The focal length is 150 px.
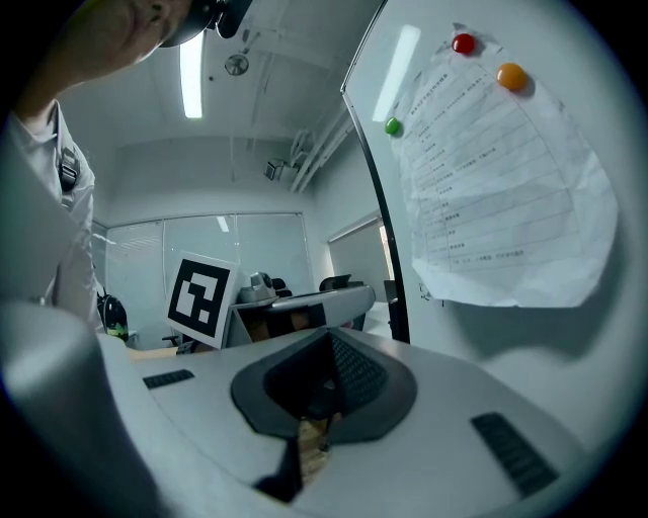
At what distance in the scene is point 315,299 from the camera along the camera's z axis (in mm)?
116

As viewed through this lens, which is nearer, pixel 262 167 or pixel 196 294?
pixel 196 294

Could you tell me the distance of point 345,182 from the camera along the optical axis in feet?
6.558

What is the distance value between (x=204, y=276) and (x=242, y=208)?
8.686 ft

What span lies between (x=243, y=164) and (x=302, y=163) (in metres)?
1.128

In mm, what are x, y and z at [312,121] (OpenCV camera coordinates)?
(-225, -2178, 2004)

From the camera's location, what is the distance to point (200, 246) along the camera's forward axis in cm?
194.5

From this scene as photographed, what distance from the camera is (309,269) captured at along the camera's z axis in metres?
2.656

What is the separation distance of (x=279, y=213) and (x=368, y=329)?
2.273 m

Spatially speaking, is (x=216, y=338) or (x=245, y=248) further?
(x=245, y=248)

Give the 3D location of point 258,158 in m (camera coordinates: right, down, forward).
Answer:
(-1.264, -1.834, 2.445)

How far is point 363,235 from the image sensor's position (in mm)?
2005

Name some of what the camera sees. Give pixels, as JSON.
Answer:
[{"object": "whiteboard", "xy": [425, 72]}]

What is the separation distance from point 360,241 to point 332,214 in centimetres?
65.9

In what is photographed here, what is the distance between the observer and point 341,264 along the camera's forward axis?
256.4cm

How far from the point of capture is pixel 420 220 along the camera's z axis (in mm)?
178

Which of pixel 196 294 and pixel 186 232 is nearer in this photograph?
pixel 196 294

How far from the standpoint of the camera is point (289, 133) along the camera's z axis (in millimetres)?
2186
